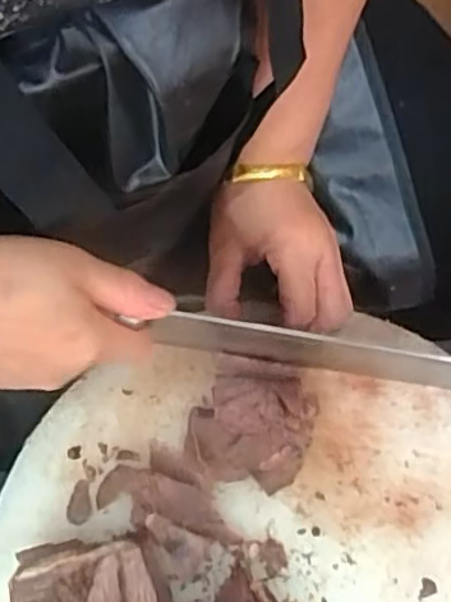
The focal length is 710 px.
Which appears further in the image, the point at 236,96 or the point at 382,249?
the point at 382,249

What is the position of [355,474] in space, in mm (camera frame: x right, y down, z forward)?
(81, 109, 449)

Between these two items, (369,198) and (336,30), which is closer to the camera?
(336,30)

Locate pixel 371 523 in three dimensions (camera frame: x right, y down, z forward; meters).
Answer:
(0.089, 0.136, 0.440)

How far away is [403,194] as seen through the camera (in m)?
0.473

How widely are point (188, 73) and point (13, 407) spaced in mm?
256

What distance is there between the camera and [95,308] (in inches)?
12.81

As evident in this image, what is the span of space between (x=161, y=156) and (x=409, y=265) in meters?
0.223

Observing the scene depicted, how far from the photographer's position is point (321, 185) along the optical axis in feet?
1.552

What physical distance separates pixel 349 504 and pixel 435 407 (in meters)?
0.083

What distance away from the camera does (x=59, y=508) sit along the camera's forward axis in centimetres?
42.5

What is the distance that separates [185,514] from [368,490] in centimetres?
11.4

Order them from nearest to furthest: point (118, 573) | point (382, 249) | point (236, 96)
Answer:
point (236, 96) → point (118, 573) → point (382, 249)

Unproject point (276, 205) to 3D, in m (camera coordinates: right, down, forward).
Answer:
(0.028, -0.054, 0.410)

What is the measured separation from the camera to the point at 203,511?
1.412 ft

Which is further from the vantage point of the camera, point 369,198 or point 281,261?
point 369,198

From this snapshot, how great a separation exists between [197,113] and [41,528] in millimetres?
261

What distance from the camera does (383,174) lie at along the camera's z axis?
470 millimetres

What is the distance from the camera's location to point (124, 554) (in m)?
0.398

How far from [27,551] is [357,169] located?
31.1 cm

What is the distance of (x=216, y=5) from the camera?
12.05 inches

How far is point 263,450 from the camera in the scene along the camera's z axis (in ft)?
1.443

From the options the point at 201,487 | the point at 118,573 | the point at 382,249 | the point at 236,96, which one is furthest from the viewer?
the point at 382,249
